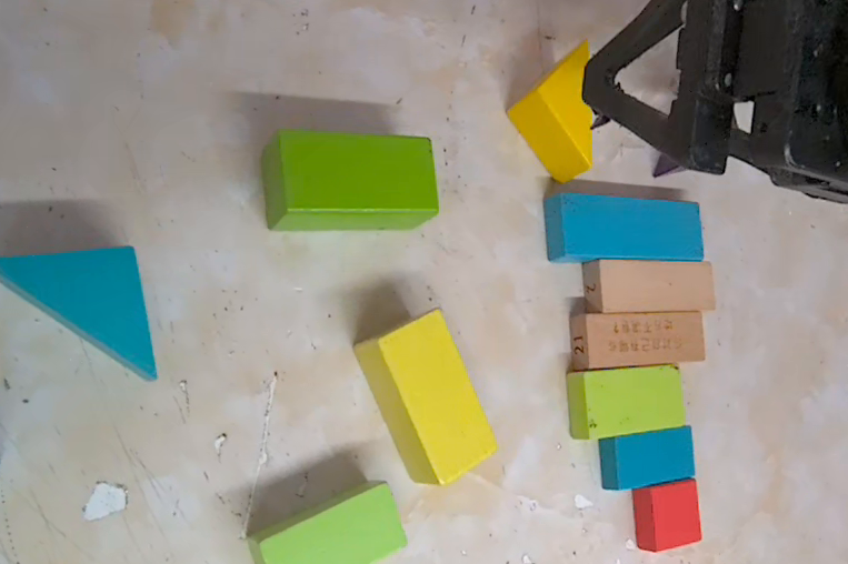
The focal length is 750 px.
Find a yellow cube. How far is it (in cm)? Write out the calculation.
Location: (409, 363)
Endpoints: (397, 330), (461, 474)
Size in pixels = √((461 − 397)² + (474 − 330)²) = 158 px
Physical size ≈ 5.8 cm
Distance = focal length × physical size / size in pixels = 750 × 5.8 / 158 = 27.5 cm
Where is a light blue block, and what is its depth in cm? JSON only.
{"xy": [639, 460], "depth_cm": 35.8}
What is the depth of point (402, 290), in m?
0.317
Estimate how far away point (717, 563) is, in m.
0.399
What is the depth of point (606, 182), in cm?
38.2
